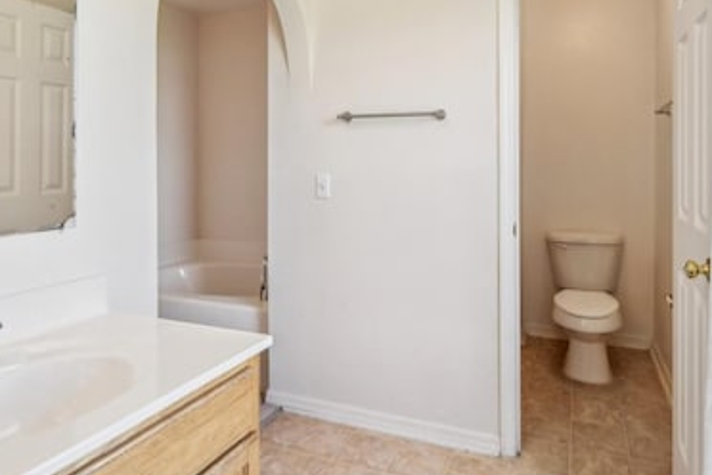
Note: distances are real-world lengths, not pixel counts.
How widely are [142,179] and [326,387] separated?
141cm

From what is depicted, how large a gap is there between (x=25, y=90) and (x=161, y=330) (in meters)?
0.65

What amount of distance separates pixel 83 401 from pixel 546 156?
10.0ft

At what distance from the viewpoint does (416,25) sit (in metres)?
2.05

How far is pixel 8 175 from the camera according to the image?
3.84 ft

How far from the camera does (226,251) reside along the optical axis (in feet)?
11.9

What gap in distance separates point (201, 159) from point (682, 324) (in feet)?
10.3

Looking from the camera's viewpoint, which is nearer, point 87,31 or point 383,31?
point 87,31

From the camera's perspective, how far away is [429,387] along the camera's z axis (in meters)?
2.25

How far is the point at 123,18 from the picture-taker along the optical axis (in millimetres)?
1348

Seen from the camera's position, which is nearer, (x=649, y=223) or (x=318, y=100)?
(x=318, y=100)

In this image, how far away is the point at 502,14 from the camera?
1.89 meters

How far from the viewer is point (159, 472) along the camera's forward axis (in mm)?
947

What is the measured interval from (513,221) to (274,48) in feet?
4.57

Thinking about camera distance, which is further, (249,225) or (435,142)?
(249,225)

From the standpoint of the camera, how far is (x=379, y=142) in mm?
2183

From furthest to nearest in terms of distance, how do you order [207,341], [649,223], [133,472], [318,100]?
[649,223] → [318,100] → [207,341] → [133,472]

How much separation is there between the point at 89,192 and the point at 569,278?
8.95ft

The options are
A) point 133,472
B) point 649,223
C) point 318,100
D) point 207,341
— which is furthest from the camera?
point 649,223

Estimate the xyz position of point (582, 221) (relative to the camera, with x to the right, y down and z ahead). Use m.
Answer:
(1.52, -0.12, 3.24)

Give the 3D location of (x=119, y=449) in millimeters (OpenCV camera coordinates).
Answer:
(-373, 328, 866)

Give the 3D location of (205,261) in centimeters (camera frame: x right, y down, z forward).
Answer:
(-104, 14, 361)

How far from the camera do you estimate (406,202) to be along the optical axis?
2.17m
